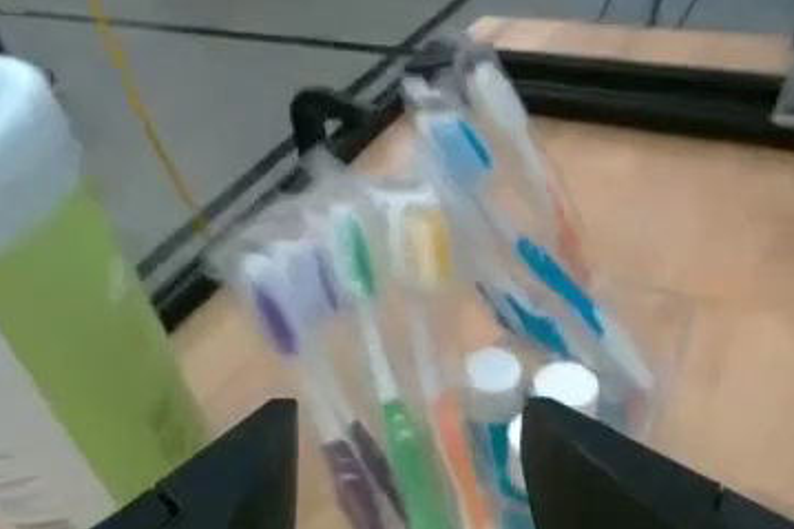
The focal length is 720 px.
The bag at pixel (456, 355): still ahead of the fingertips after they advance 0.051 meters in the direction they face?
yes

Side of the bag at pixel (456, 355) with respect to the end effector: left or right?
right

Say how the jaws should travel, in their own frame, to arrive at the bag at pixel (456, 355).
0.028 meters to the right, 0.042 meters down, 0.117 meters forward

